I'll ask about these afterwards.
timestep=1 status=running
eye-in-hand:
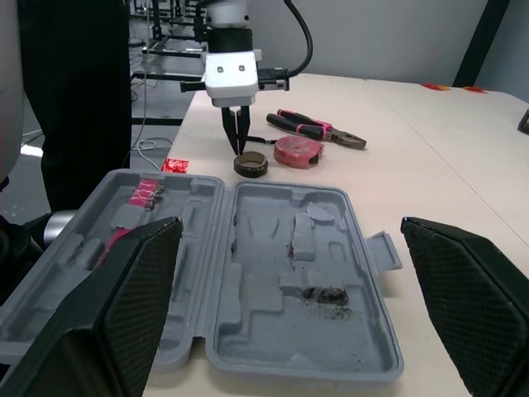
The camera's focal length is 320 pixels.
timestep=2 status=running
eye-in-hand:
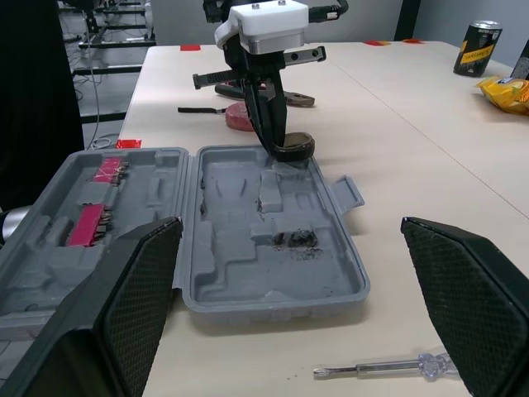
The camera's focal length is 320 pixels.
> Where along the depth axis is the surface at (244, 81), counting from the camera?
29.6 cm
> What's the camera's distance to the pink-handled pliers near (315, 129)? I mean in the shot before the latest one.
46.7 cm
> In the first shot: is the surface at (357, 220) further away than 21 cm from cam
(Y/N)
Y
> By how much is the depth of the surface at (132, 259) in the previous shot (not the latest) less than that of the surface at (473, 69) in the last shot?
50.8 cm
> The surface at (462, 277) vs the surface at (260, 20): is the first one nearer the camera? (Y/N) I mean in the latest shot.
Y
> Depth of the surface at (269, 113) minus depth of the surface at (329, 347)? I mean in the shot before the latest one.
33.0 cm
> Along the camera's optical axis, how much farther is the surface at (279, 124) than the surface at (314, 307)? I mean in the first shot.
25.3 cm
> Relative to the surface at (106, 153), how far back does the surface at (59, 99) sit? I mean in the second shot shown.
53.5 cm
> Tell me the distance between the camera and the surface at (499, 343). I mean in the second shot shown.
6.2 cm
